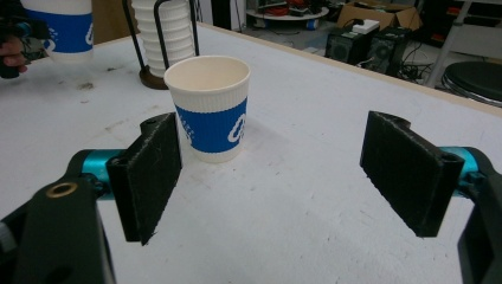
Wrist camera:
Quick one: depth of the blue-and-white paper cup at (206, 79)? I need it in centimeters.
Close to 27.1 cm.

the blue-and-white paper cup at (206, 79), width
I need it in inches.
Somewhere near 2.5 in.

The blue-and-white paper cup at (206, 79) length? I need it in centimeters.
Roughly 10.9 cm at its longest.

